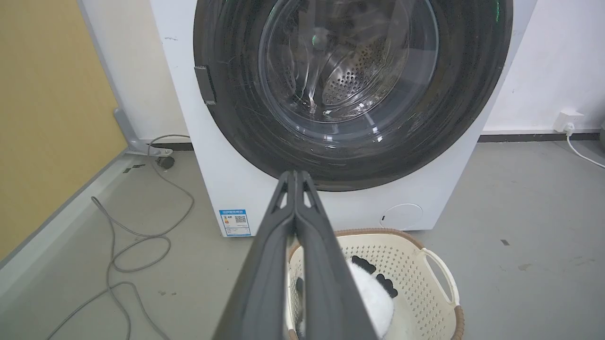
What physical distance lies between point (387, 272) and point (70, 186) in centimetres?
103.2

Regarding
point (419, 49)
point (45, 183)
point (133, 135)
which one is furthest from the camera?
point (133, 135)

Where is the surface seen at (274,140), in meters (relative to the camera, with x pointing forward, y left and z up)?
(0.468, 0.053, 0.050)

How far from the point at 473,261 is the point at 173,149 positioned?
125.2 centimetres

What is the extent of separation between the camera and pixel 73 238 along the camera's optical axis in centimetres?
72.7

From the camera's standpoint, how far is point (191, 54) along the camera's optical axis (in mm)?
382

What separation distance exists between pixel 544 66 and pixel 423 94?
0.970 metres

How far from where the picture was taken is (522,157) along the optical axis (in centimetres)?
101.6

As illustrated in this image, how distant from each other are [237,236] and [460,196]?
795mm

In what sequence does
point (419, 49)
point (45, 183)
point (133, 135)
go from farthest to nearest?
1. point (133, 135)
2. point (45, 183)
3. point (419, 49)

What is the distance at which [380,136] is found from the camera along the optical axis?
0.486 m

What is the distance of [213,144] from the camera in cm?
48.9

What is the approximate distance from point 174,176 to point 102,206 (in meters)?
0.263

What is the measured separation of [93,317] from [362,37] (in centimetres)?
87.0

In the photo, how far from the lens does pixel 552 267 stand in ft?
1.955

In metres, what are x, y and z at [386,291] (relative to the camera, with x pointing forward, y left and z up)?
(0.462, -0.173, -0.255)

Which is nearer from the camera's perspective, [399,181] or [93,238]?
[399,181]

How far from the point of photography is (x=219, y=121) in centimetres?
42.7

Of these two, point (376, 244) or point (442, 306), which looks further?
point (376, 244)

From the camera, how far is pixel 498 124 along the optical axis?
3.520 ft

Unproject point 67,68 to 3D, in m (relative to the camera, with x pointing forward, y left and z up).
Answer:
(0.724, 0.771, 0.321)

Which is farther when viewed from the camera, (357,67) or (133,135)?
(133,135)

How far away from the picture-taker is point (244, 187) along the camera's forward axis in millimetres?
563
